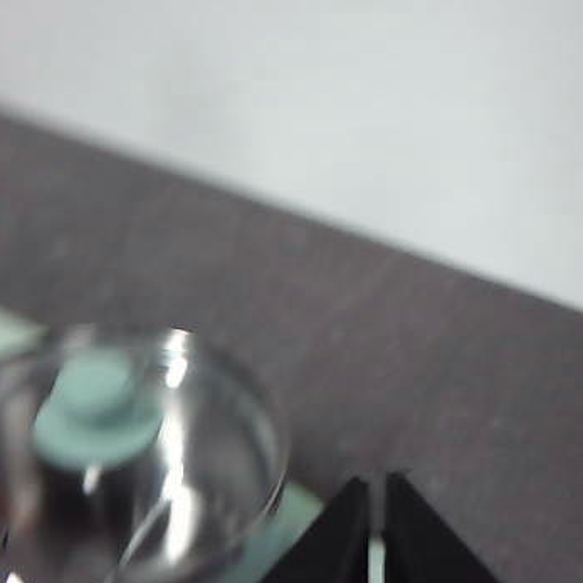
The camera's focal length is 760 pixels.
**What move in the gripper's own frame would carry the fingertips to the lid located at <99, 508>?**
Move 125 mm to the left, 133 mm down and 187 mm forward.

